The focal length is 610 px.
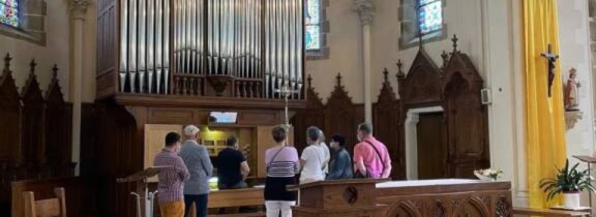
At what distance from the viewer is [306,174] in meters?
6.10

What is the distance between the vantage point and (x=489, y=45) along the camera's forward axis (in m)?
8.28

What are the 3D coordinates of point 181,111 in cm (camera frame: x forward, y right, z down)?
(862, -164, 5)

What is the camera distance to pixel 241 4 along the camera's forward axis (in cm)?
916

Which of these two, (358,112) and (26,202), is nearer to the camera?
(26,202)

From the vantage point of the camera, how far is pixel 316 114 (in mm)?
10969

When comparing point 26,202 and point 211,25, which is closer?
point 26,202

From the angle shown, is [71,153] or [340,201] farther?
[71,153]

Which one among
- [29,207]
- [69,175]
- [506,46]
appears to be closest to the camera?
[29,207]

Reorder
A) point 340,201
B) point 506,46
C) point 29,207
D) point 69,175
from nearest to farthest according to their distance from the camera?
point 340,201
point 29,207
point 506,46
point 69,175

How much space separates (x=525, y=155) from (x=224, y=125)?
413 cm

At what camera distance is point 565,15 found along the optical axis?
8.23 meters

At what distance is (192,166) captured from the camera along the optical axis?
5.82 meters

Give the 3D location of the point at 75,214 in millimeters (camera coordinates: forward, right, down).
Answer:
(8750, -3185, 1519)

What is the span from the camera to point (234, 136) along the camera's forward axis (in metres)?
8.16

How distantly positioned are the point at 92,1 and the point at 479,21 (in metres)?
6.14

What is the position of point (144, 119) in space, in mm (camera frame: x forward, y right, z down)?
(8305, -2082, 147)

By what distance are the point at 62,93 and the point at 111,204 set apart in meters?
2.16

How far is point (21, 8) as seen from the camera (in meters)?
9.46

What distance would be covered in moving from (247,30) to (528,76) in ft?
13.2

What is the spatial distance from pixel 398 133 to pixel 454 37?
199 centimetres

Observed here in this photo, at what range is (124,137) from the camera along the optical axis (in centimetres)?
872

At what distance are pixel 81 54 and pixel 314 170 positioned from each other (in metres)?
5.57
